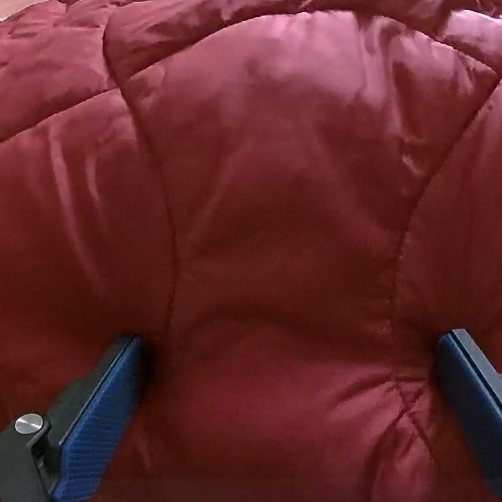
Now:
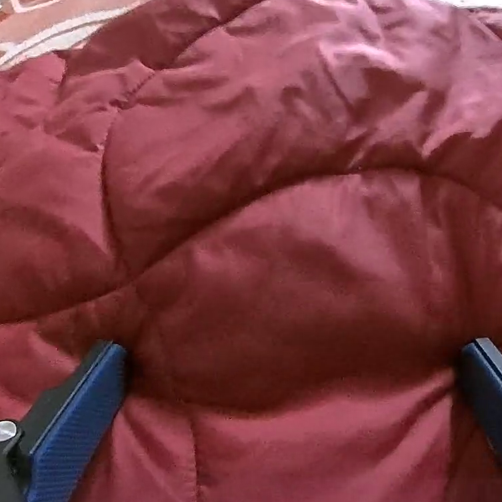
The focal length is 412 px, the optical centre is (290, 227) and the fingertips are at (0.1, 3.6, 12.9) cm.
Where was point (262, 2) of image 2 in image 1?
out of view
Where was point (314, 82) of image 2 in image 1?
out of view
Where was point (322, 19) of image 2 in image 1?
out of view
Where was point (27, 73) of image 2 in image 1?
[30, 13]
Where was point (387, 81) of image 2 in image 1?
out of view
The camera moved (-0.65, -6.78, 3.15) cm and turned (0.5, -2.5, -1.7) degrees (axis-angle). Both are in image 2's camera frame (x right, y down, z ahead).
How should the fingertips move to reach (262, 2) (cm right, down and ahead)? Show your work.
In image 1: out of view, so can't triangulate
Estimated depth ≈ 17.4 cm
Right of the camera ≈ -1.4 cm
Down from the camera ≈ -10.7 cm
Offset = (right, down, depth) - fingertips = (-1.4, -10.7, 17.4) - (0.1, 3.6, 12.9) = (-1.5, -14.3, 4.5) cm
Between the fingers? no
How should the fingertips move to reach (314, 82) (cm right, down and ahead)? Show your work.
In image 1: out of view, so can't triangulate
Estimated depth ≈ 12.6 cm
Right of the camera ≈ 0.8 cm
Down from the camera ≈ -4.7 cm
Offset = (right, down, depth) - fingertips = (0.8, -4.7, 12.6) - (0.1, 3.6, 12.9) = (0.7, -8.3, -0.3) cm
Between the fingers? no
